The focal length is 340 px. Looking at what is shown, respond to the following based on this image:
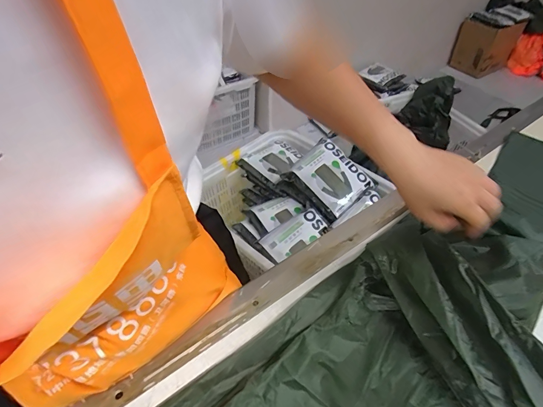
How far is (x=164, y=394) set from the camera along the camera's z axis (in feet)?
1.304

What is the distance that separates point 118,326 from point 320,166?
0.894 m

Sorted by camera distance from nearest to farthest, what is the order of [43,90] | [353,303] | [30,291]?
[43,90] < [30,291] < [353,303]

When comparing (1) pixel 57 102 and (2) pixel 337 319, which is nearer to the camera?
(1) pixel 57 102

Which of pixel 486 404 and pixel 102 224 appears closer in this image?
pixel 102 224

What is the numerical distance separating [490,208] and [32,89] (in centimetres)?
38.1

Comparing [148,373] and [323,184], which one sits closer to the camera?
[148,373]

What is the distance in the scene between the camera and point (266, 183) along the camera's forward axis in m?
1.294

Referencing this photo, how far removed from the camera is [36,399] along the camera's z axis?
33.9cm

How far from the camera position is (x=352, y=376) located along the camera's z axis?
1.185 ft

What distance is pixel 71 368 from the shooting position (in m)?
0.330

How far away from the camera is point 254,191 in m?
1.412

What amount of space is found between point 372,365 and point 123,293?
0.271 metres

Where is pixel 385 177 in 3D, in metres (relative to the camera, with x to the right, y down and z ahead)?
(0.419, -0.094, 1.201)

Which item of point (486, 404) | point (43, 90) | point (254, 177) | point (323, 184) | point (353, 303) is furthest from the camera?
point (254, 177)

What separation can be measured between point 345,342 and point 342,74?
0.302 m

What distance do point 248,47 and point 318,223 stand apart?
796mm

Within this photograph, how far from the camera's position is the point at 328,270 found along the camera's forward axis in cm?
50.4

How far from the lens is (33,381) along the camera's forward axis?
316 millimetres

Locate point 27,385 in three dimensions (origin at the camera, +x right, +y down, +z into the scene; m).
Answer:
(-0.211, 0.159, 0.321)

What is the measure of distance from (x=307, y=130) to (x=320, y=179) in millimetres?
986

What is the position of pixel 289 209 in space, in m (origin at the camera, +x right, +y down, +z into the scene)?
(0.066, 0.021, 1.187)

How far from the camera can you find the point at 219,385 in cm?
37.3
